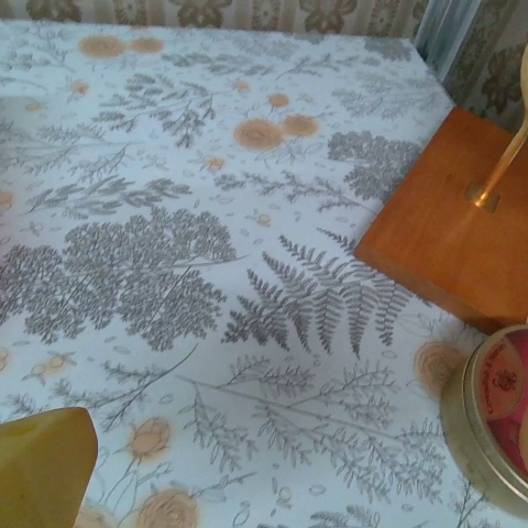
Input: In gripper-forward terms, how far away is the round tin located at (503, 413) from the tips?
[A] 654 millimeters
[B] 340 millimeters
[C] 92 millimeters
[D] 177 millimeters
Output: [C] 92 millimeters
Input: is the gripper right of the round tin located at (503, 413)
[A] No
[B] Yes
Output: [A] No
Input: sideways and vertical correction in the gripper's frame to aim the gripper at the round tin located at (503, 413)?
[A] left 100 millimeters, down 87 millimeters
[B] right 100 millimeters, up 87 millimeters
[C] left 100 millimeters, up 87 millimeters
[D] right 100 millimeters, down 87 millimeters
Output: [D] right 100 millimeters, down 87 millimeters
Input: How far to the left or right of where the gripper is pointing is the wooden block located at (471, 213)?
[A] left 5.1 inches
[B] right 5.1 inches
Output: [B] right 5.1 inches
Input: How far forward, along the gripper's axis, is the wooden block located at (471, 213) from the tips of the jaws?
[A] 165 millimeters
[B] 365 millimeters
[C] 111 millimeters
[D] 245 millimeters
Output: [D] 245 millimeters
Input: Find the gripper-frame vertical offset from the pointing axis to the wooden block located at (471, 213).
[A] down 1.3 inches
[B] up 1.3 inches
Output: [A] down 1.3 inches
